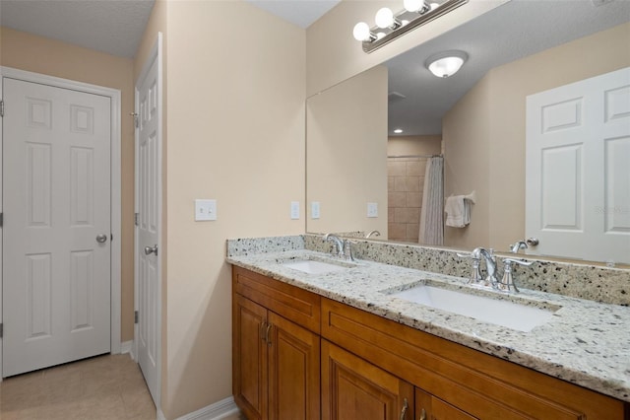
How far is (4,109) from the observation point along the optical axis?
215 cm

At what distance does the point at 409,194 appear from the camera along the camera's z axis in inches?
64.3

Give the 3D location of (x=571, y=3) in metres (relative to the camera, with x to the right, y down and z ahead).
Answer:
(0.88, -0.71, 1.09)

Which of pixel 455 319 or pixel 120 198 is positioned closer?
pixel 455 319

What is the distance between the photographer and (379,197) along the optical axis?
1787mm

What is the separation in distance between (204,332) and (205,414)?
0.44m

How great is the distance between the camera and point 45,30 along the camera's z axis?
2182 mm

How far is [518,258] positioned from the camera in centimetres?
118

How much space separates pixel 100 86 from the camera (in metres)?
2.49

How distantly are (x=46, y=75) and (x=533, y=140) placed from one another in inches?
120

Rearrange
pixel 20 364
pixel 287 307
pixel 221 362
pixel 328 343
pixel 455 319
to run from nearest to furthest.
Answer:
pixel 455 319, pixel 328 343, pixel 287 307, pixel 221 362, pixel 20 364

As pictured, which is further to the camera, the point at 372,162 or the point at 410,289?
the point at 372,162

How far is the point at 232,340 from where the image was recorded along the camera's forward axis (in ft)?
6.02

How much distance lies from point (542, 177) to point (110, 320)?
2989 mm

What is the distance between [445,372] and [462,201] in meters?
0.82

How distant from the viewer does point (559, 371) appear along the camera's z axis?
0.59 m

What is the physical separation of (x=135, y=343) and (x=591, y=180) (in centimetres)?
291

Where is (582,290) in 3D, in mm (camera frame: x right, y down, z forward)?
(855, 257, 1017)

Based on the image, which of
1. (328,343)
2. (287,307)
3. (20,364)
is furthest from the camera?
(20,364)

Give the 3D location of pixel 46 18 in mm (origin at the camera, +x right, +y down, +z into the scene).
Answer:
(-1724, -1231, 2043)

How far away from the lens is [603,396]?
22.1 inches

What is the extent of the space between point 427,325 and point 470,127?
3.16 feet
